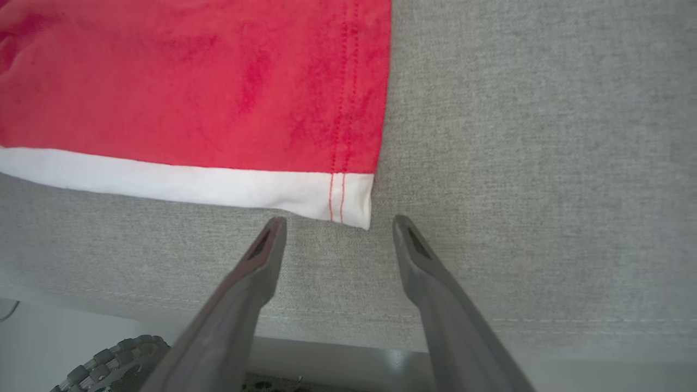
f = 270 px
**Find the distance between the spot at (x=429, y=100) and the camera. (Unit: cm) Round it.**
10 cm

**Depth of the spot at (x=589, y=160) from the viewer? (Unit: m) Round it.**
0.09 m

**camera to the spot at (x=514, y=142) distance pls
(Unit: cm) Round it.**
10 cm

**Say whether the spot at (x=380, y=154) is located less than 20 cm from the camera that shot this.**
yep

